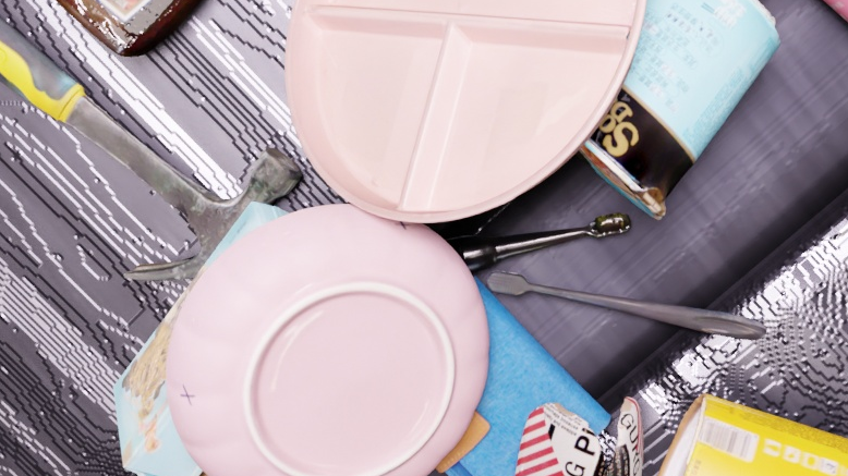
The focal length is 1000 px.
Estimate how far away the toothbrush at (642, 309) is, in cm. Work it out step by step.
Edges: (485, 281), (765, 332)
Physical size across the view ≈ 18.1 cm
Apparent size = √((765 − 485)² + (332 − 281)²) = 285 px
Distance = focal length × physical size / apparent size = 1000 × 18.1 / 285 = 63.5 cm
